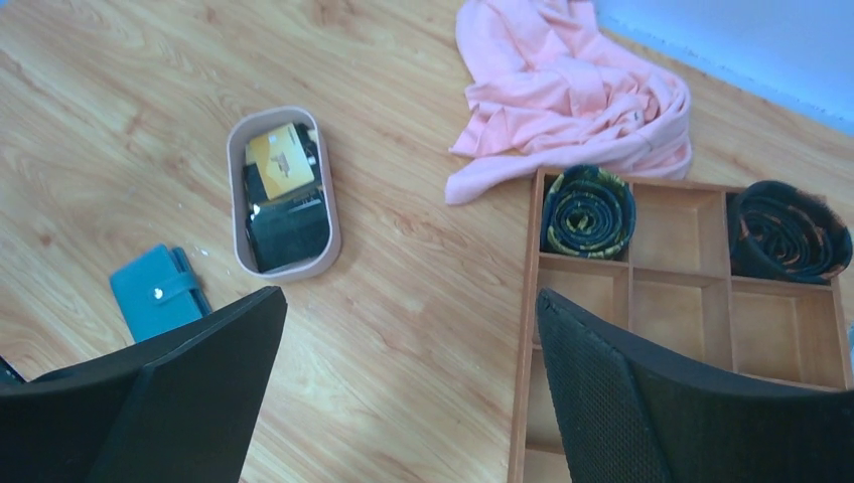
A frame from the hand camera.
Question: Which side is the tray seen at (754,326) on compared to the card holder seen at (161,301) in the image, right or left?
Answer: right

Question: Based on the image, is the gold card less than 1 inch across? Reply YES or NO.
Answer: NO

Question: To get the tray seen at (754,326) onto the gold card, is the required image direction down or up?
Answer: up

